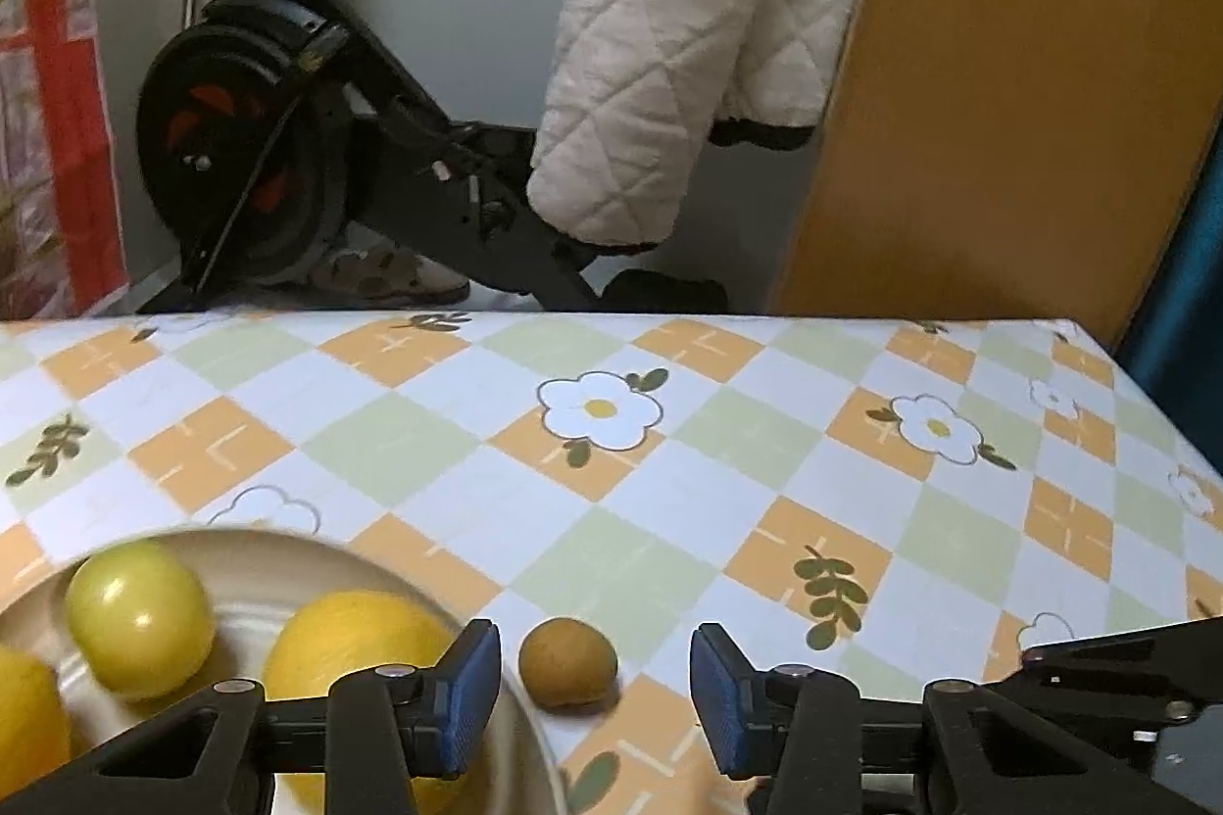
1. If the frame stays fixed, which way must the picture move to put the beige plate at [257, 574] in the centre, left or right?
Right.
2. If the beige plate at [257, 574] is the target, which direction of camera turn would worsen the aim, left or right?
Right.
